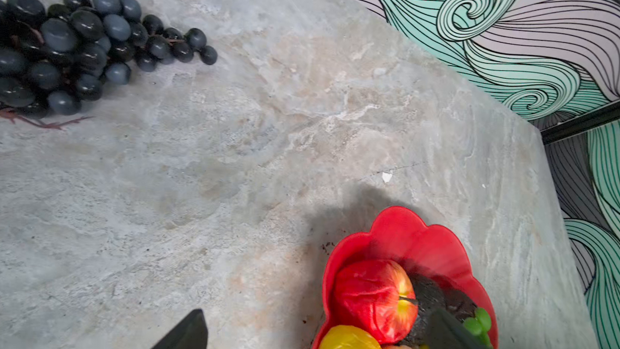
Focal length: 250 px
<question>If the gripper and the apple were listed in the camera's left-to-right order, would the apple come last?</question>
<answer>yes</answer>
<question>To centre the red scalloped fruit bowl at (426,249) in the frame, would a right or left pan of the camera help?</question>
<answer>right</answer>
